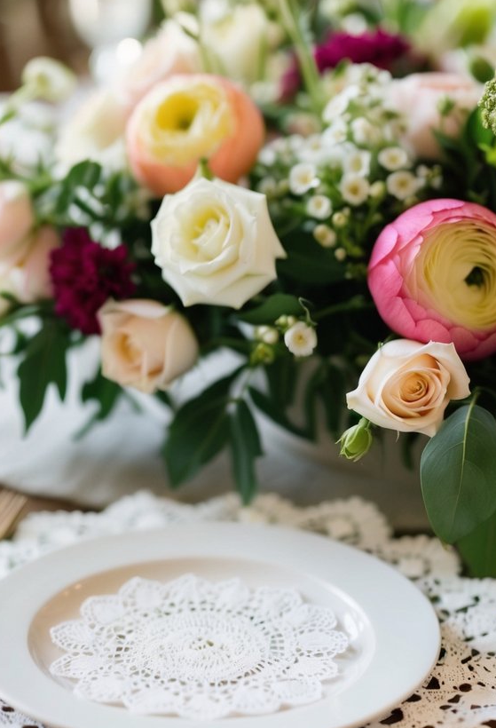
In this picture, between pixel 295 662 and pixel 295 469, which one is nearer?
pixel 295 662

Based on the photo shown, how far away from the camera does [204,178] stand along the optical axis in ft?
2.48

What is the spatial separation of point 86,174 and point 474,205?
12.0 inches

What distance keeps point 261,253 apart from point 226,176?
144mm

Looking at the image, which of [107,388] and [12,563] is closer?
[12,563]

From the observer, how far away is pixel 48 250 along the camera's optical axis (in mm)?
884

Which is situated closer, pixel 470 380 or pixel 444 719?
pixel 444 719

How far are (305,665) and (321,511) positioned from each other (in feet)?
0.63

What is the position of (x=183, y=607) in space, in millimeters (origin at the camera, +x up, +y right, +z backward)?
(-141, -38, -702)

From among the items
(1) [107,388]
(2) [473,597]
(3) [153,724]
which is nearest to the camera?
(3) [153,724]

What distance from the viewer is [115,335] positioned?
2.71ft

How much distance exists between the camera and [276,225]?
2.73ft

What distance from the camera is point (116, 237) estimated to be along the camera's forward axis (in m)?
0.93

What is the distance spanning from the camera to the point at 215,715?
0.59 m

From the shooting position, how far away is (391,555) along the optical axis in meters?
0.78

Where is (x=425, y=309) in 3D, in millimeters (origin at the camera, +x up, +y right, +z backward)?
(32, 103, -702)

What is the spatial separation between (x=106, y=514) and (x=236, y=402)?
0.12m

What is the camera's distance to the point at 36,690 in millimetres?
599

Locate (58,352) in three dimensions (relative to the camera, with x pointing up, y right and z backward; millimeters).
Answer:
(8, -139, -880)

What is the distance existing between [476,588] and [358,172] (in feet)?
0.91

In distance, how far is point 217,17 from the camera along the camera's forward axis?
1.11 meters

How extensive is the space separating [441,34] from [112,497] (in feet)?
2.29

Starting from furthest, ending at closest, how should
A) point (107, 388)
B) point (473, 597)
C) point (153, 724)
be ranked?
point (107, 388) → point (473, 597) → point (153, 724)
